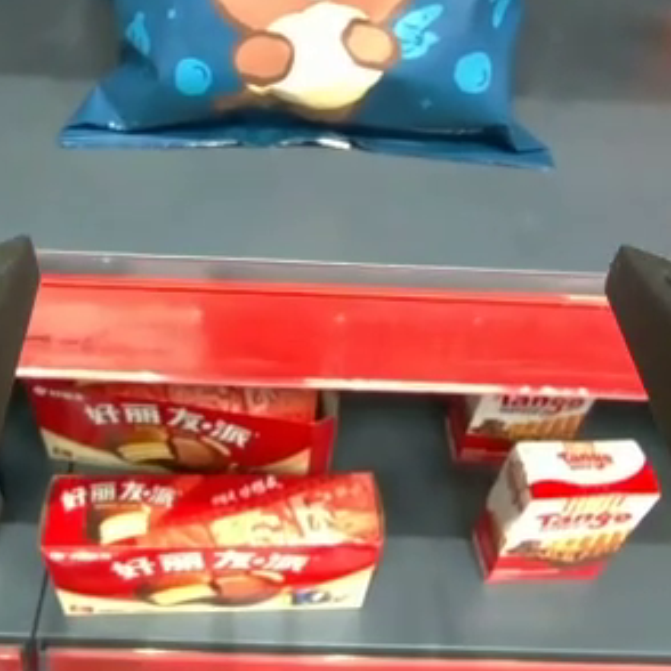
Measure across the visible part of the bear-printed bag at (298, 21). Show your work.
Real size ≈ 16.6 cm
Endpoints: (117, 21), (519, 21)
Size in pixels = 519 - 117 = 402 px
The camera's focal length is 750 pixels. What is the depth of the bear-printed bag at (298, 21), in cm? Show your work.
Distance from the camera = focal length × real size / size in pixels = 750 × 16.6 / 402 = 31.0 cm
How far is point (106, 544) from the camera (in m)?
0.513
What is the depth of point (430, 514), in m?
0.643
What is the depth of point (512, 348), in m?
0.280
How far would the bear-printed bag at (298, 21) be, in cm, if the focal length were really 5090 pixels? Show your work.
Distance from the camera = focal length × real size / size in pixels = 5090 × 16.6 / 402 = 210.2 cm
